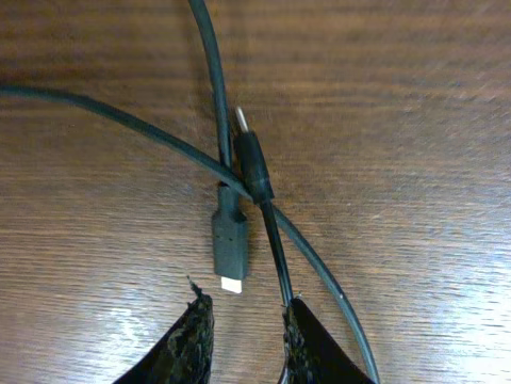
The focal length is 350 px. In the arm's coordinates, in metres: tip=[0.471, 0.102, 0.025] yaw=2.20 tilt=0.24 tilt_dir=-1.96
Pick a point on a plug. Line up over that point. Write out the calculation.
Plug: pixel (230, 227)
Where the gripper would land: (265, 262)
Offset right in the picture ≈ -0.012 m
Offset up in the picture ≈ 0.015 m
Picture right, in the arm's axes = (cos(yaw), sin(yaw)) = (cos(2.20), sin(2.20)) = (-0.589, 0.808)
Picture up, in the arm's axes = (-sin(yaw), cos(yaw)) = (-0.808, -0.589)
Move = offset right × picture right + offset up × picture up = -0.012 × (-0.589, 0.808) + 0.015 × (-0.808, -0.589) = (-0.005, -0.019) m
New position = tip + move = (0.471, 0.102) + (-0.005, -0.019) = (0.466, 0.083) m
Length of the move = √((-0.005)² + (-0.019)²) = 0.01965 m
Already lined up (within 0.02 m)? 0.01965 < 0.02, so yes
